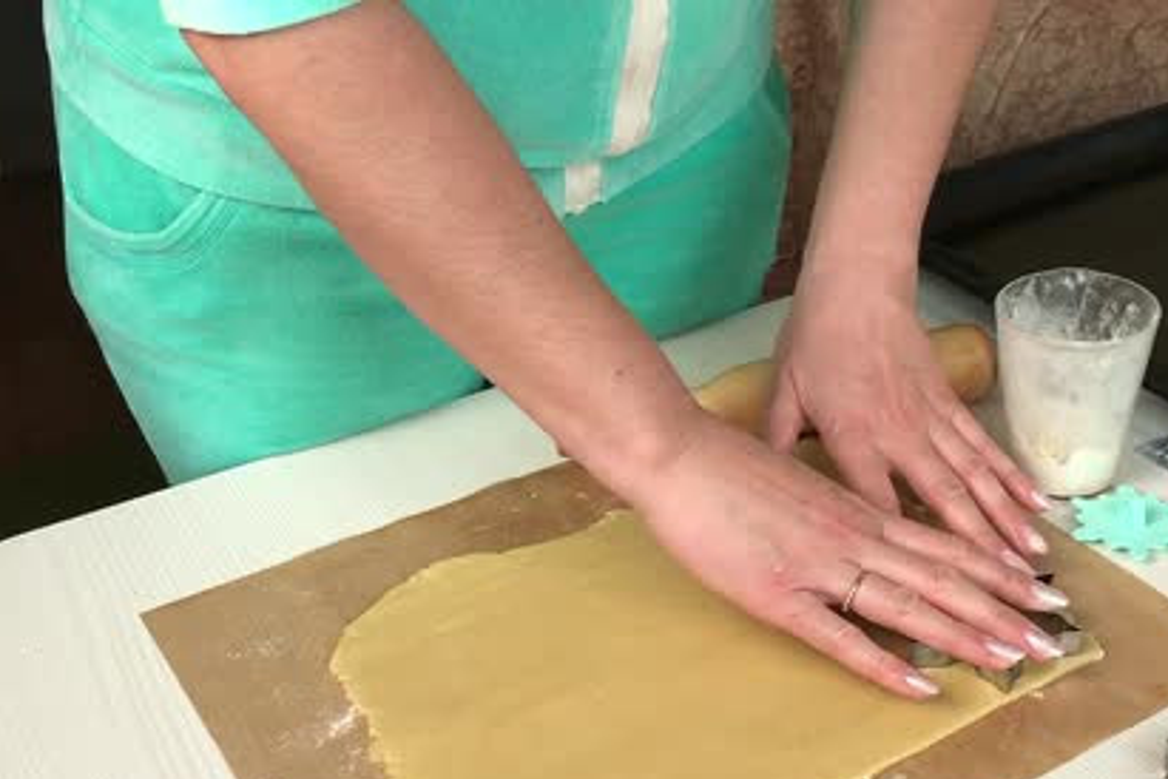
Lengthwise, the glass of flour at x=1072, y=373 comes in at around 101 mm.
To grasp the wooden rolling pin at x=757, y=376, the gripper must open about 34 mm.
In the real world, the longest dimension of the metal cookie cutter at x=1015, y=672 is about 70 mm.
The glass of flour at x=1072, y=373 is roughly 63 mm across.
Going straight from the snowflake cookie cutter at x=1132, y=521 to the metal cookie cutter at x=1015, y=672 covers 123 mm.
